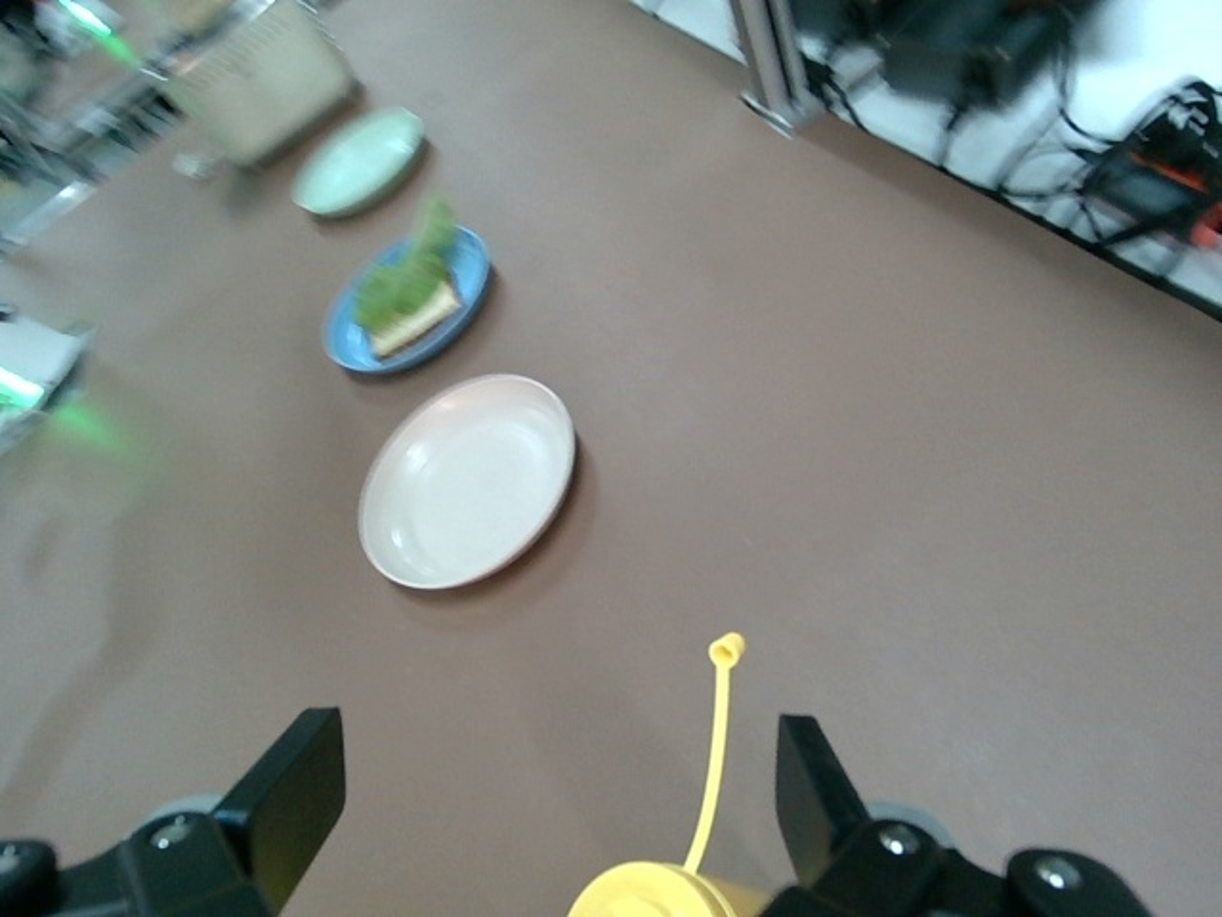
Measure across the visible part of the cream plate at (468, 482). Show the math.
True size ~ 19.8 cm
Edges: (379, 571), (555, 395)
Apparent size = sqrt((555 - 379)**2 + (571 - 395)**2) = 249 px
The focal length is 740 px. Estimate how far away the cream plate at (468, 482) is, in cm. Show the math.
Distance from the camera = focal length * true size / apparent size = 740 * 19.8 / 249 = 58.8 cm
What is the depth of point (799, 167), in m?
0.673
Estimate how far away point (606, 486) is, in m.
0.565
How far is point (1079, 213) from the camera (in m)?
0.518
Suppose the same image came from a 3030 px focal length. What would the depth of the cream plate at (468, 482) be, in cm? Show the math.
Distance from the camera = focal length * true size / apparent size = 3030 * 19.8 / 249 = 240.9 cm
